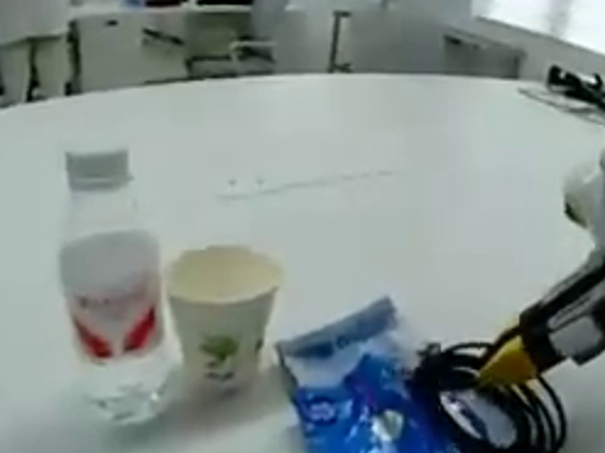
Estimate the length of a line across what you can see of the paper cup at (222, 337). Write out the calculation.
True span ≈ 9.5 cm
Opposite edges: (222, 246), (222, 388)
Span in pixels = 388 - 246 = 142 px
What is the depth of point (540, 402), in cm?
33.0
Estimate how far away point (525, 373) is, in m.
0.32
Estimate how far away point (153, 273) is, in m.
0.27
